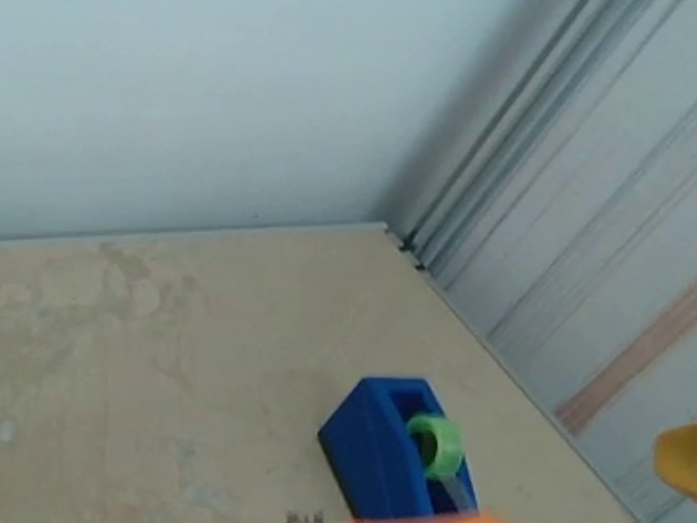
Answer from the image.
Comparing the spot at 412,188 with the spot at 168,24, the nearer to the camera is the spot at 168,24.
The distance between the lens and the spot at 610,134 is 78.2 cm.
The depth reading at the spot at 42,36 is 50.7 cm.
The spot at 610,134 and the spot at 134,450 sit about 54.3 cm from each other.
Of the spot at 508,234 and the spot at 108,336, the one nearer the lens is the spot at 108,336.
